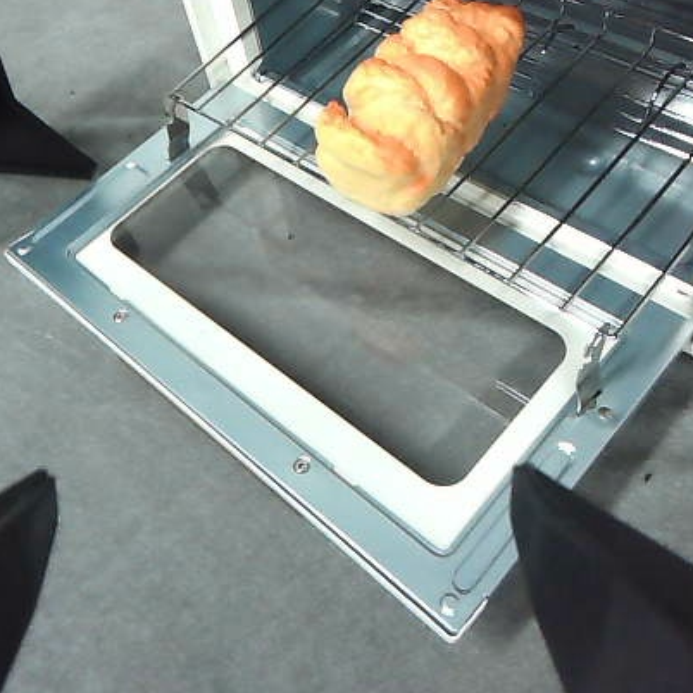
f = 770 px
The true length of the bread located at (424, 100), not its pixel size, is 10.2 centimeters.
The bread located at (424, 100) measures 5.7 centimeters across.
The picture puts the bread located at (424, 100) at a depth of 30.9 centimeters.
